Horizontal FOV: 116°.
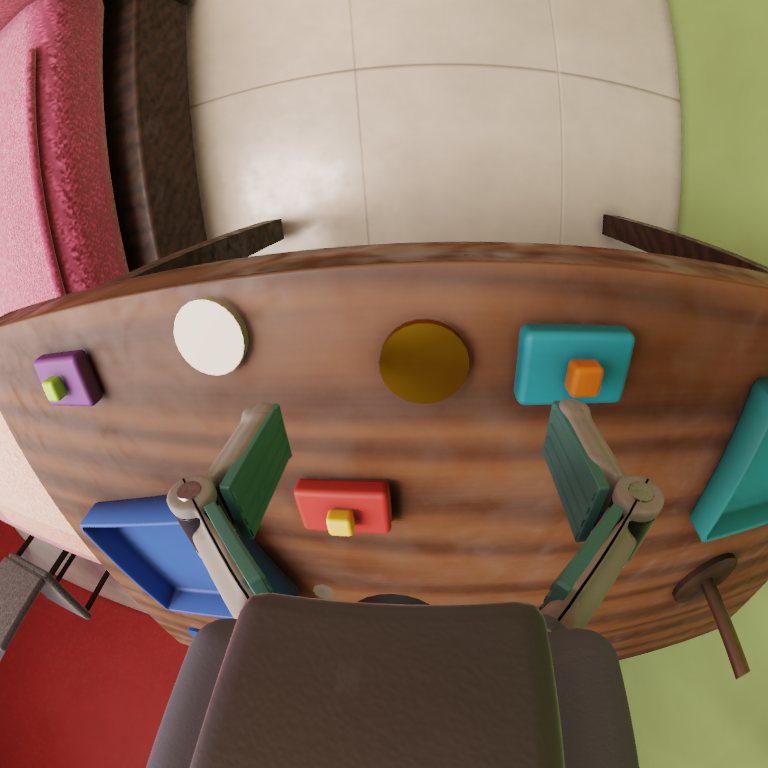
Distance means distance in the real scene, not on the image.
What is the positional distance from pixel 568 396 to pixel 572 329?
0.034m

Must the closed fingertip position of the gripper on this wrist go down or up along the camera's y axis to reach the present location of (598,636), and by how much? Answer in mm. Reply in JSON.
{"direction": "down", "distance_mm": 23}

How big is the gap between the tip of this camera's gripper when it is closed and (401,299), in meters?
0.067

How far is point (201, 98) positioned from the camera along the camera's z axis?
0.730 m

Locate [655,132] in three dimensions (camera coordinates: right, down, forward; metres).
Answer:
(0.720, -0.667, 0.666)

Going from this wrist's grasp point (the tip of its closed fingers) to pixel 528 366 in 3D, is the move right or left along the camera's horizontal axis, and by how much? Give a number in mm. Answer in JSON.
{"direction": "right", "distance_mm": 56}

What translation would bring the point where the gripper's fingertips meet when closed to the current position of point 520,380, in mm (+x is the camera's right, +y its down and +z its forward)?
(54, -18, 39)

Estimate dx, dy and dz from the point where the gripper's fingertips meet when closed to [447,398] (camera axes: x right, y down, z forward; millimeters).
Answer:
(22, -9, 63)

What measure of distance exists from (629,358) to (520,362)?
58 mm

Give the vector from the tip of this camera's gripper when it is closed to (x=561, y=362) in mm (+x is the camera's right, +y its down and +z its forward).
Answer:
(72, -26, 30)

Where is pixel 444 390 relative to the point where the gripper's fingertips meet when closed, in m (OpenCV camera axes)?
(0.019, -0.013, 0.054)

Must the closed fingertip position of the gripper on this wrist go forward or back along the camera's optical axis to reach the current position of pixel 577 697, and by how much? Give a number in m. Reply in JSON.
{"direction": "back", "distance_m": 0.101}

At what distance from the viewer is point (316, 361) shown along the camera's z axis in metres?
0.193

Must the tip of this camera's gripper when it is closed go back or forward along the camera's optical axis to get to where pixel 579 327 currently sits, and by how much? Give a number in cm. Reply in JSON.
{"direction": "forward", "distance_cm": 2.8}

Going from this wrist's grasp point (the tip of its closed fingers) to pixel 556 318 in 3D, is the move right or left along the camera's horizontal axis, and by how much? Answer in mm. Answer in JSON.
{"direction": "right", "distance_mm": 73}

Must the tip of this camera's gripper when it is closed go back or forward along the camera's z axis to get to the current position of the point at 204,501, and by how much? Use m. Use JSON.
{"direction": "back", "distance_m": 0.044}

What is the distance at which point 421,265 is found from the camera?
16.4 cm

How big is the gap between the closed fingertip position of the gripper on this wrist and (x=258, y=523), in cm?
6.3

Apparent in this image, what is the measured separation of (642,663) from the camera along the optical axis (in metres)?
0.803

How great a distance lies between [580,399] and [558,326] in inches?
1.56
